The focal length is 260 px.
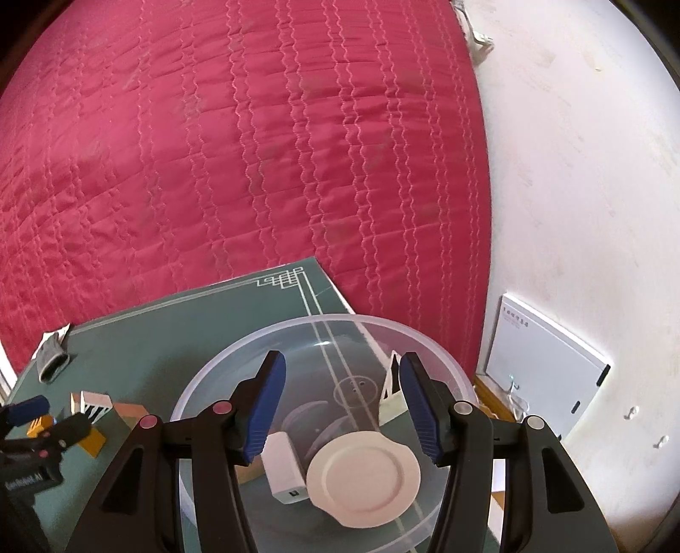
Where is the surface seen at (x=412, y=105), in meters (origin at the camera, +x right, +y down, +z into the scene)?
(0.154, -0.394, 0.450)

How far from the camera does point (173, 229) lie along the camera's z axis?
41.9 cm

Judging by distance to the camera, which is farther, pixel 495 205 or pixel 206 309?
pixel 495 205

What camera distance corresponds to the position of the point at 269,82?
0.365 m

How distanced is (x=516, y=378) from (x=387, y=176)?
0.705m

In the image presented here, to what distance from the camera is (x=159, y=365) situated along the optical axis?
0.868 ft

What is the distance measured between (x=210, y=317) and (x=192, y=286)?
158 millimetres

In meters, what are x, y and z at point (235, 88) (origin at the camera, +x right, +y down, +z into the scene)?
(-0.196, -0.370, 0.351)

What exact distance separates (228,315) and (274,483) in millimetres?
279

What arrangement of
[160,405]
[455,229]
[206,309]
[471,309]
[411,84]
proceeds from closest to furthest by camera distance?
[160,405]
[206,309]
[411,84]
[455,229]
[471,309]

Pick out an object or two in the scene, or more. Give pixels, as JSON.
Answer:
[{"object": "clear bowl", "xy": [213, 383]}]

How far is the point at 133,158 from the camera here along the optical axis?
1.089 ft

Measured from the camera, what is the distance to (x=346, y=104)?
0.420 m

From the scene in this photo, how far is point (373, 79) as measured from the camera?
1.337ft

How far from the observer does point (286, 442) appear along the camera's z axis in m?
0.143

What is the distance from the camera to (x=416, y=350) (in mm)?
210

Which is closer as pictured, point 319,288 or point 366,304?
point 319,288

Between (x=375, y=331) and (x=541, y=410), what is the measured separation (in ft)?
2.337
